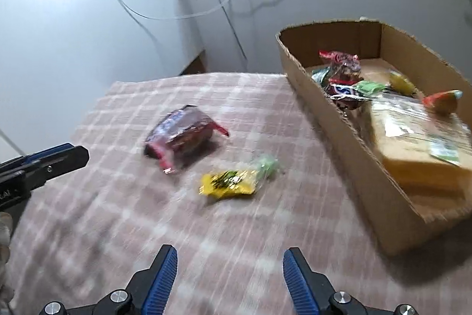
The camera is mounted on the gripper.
the yellow packet @ x=229, y=183 real width: 2.3cm
length of the yellow packet @ x=229, y=183: 4.7cm
further back: the cardboard box or the yellow packet @ x=229, y=183: the yellow packet
